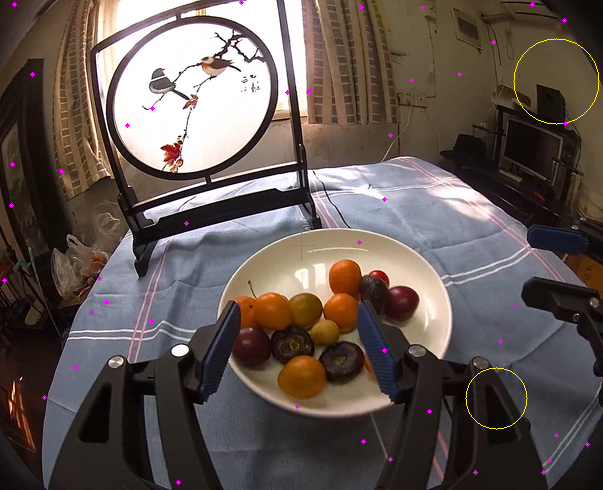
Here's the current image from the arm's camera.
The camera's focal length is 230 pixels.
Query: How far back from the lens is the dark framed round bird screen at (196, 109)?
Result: I'd say 0.302m.
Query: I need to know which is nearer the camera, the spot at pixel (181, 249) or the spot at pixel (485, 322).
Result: the spot at pixel (485, 322)
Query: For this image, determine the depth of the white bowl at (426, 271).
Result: Approximately 0.252m.
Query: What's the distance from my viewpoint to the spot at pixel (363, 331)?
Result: The spot at pixel (363, 331) sits about 0.106m away.
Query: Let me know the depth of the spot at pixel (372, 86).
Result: Close to 0.766m.
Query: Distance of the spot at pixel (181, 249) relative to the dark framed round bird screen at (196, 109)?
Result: About 0.247m.
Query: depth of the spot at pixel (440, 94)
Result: It's roughly 0.918m from the lens.
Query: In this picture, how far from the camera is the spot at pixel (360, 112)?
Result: I'd say 0.826m.
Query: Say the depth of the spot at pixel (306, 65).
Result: About 0.717m from the camera.
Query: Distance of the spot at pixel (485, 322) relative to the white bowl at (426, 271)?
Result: ~0.106m
